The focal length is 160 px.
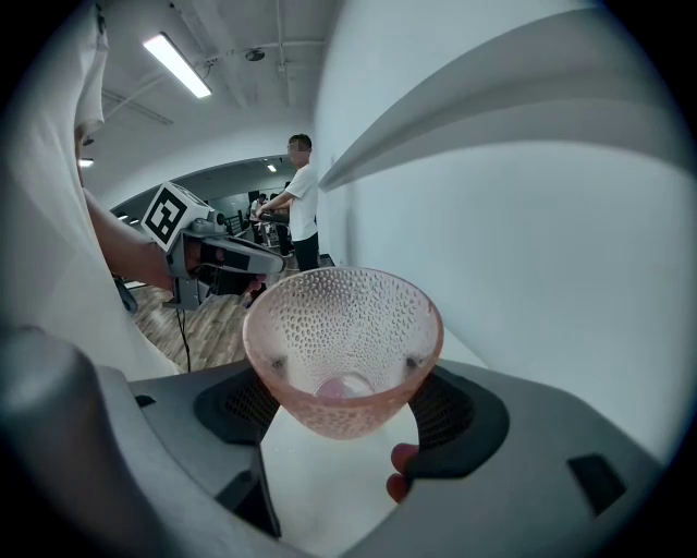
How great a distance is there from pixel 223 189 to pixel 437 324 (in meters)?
6.292

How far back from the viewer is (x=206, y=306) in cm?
198.9

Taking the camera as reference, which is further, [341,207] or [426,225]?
[341,207]

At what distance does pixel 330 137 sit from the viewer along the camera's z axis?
1282mm

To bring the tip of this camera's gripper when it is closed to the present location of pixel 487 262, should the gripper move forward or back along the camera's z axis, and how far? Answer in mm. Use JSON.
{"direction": "forward", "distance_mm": 261}

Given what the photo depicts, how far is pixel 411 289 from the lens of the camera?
83 millimetres

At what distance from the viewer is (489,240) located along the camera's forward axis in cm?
35.2

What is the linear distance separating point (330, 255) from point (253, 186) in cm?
362.1

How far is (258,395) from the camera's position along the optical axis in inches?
2.37

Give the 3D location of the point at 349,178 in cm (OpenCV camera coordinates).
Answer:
(3.2, -95.3, 146.2)

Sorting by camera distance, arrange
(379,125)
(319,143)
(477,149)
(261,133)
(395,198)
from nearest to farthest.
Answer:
1. (477,149)
2. (379,125)
3. (395,198)
4. (319,143)
5. (261,133)

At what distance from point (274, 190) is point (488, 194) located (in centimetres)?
556.6

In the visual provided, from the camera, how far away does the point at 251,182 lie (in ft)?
14.186

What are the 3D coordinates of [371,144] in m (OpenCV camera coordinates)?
(0.151, -0.761, 0.797)

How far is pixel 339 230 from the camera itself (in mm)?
2231

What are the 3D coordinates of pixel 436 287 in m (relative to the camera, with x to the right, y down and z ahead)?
(0.347, 0.041, 0.587)

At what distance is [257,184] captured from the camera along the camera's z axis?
439.7 cm

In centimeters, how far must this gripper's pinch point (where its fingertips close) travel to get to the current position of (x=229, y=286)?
19.9

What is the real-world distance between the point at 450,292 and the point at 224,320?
2.260 meters

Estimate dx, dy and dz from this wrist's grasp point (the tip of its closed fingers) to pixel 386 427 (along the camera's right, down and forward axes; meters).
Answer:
(0.088, 0.251, 0.152)

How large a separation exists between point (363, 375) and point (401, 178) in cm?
83.2

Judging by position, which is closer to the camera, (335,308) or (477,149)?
(335,308)

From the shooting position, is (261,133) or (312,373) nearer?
(312,373)

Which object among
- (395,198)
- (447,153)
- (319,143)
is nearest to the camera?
(447,153)

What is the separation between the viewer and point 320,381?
0.349 feet

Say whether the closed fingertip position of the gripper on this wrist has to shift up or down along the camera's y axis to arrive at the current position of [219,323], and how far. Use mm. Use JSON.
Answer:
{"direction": "down", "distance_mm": 514}

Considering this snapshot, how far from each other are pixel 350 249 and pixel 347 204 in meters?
0.476
